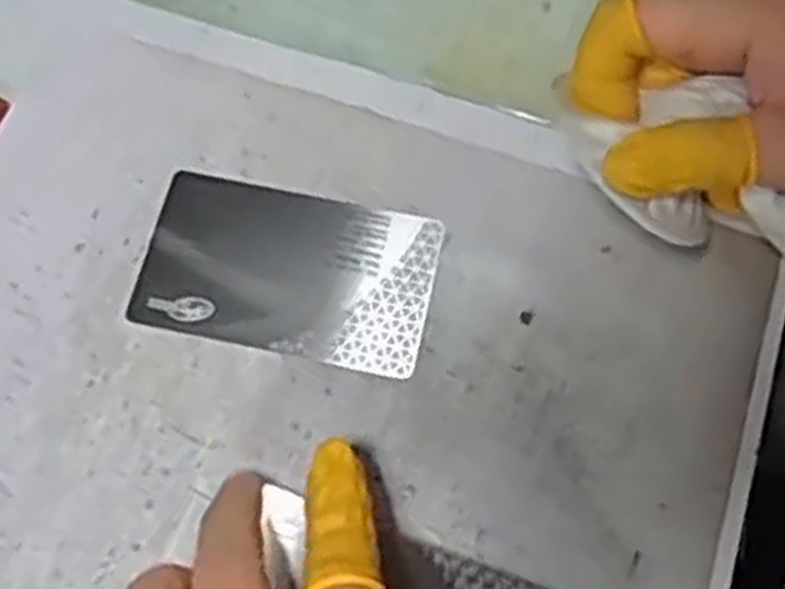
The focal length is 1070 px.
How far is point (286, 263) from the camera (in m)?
0.323
